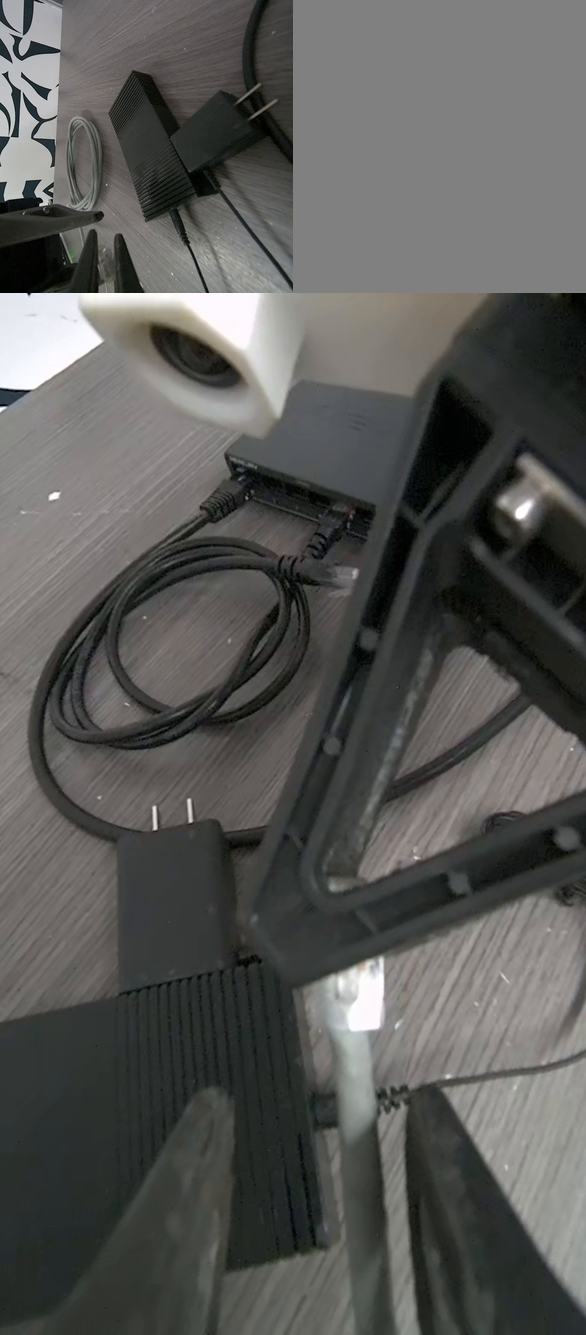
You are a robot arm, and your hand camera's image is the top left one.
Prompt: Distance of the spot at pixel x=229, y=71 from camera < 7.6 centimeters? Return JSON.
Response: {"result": false}

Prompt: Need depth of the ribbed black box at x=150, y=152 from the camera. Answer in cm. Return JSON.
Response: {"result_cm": 16.5}

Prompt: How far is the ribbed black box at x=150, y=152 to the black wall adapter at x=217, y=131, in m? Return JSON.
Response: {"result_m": 0.062}

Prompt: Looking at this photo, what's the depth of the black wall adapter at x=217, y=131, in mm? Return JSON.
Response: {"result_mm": 122}

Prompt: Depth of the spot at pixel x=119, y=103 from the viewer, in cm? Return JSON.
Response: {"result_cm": 20.4}

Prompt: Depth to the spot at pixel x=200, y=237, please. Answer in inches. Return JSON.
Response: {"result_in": 6.1}

